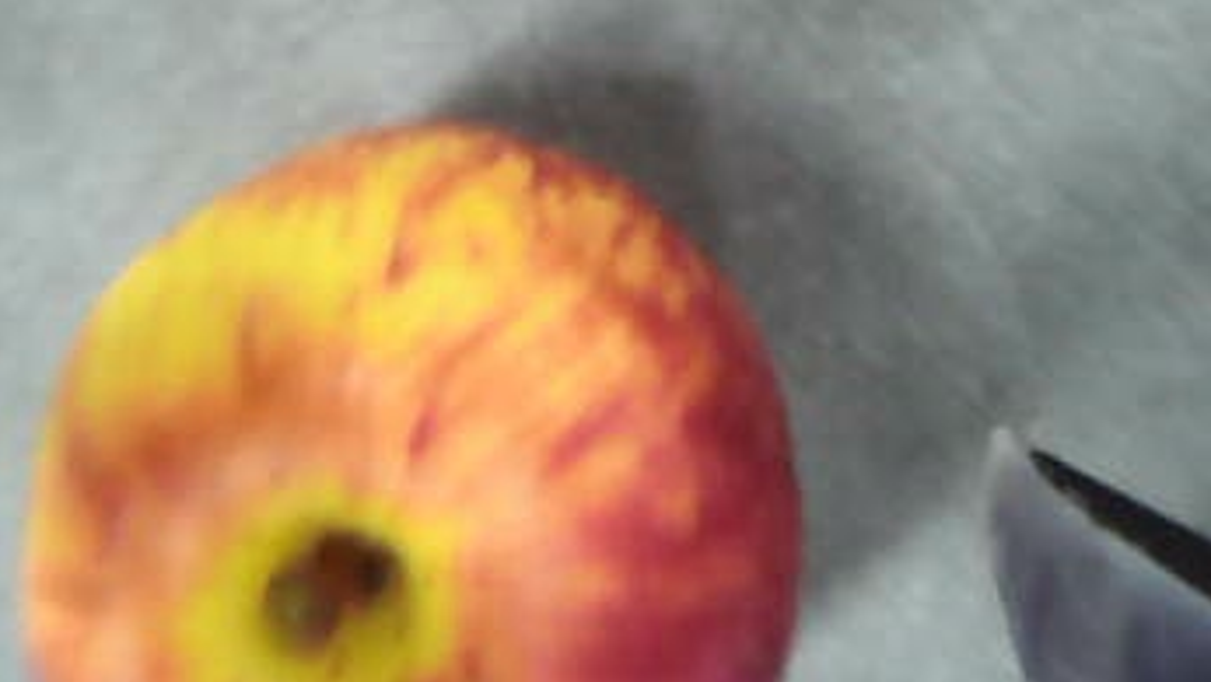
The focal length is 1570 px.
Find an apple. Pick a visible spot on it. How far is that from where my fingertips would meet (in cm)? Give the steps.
Where the fingertips would meet: at (463, 481), depth ≈ 13.4 cm
Apple: at (418, 529), depth ≈ 12.6 cm
Ahead = object depth − fingertip depth = 12.6 − 13.4 = -0.8 cm
Right of the fingertips ≈ -0.4 cm
Down from the fingertips ≈ 0.2 cm
Distance = √(ahead² + right² + down²) = √((-0.8)² + (-0.4)² + 0.2²) = 0.9 cm
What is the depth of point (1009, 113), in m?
0.178
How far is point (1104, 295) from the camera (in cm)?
17.8
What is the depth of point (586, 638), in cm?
12.3
